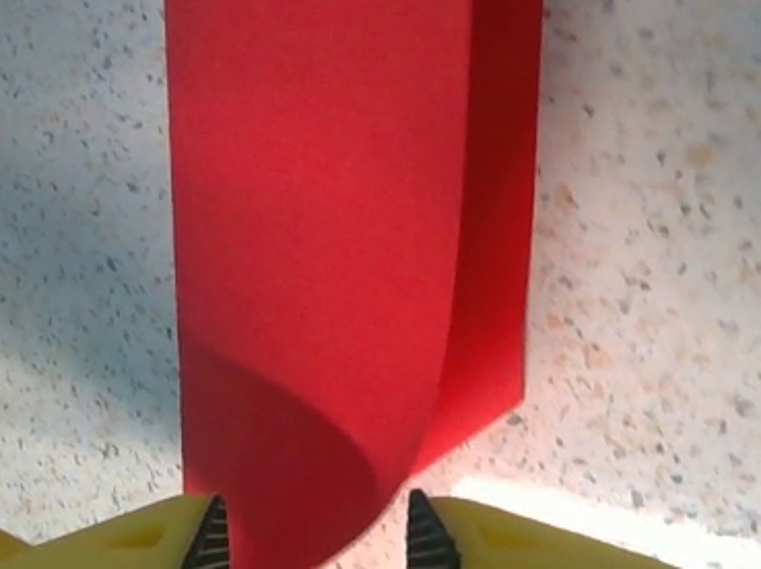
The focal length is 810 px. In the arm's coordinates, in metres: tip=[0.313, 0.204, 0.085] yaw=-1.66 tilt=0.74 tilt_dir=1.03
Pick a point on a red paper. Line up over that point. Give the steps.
Red paper: at (355, 9)
Where the gripper would land: (576, 365)
Offset right in the image ≈ -0.036 m
Offset up in the image ≈ 0.066 m
Image right, in the arm's axes = (cos(yaw), sin(yaw)) = (cos(-1.66), sin(-1.66)) = (-0.089, -0.996)
Image up, in the arm's axes = (-sin(yaw), cos(yaw)) = (0.996, -0.089)
Move = offset right · image right + offset up · image up = -0.036 · (-0.089, -0.996) + 0.066 · (0.996, -0.089) = (0.069, 0.030) m
Target = tip + move = (0.313, 0.204) + (0.069, 0.030) = (0.382, 0.234) m
Distance to move = √(0.069² + 0.030²) = 0.075 m
Lined up to begin with (within 0.02 m)? 0.075 ≥ 0.02, so no
